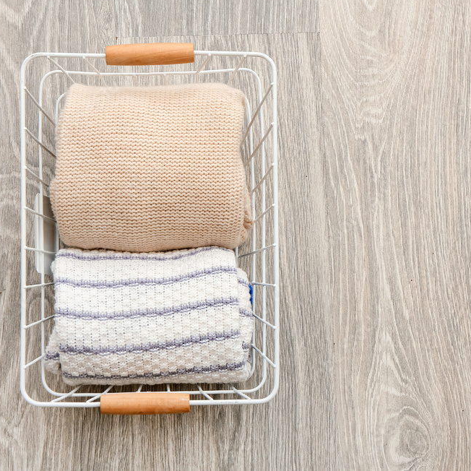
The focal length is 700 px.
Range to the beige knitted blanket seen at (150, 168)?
about 0.617 m
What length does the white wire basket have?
about 0.383 m
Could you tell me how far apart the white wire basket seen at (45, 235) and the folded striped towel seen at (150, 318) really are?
about 0.137 m
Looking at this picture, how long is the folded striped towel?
about 0.180 m
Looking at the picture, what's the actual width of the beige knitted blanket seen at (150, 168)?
about 0.167 m
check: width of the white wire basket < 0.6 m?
yes
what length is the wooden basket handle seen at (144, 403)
about 0.079 m
